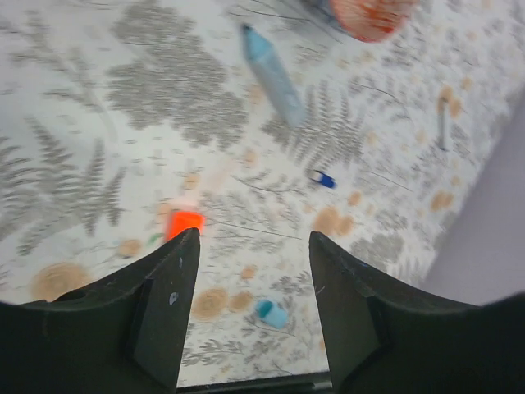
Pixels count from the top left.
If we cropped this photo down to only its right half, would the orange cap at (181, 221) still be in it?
no
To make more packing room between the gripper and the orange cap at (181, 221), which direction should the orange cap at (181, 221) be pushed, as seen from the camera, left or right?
left
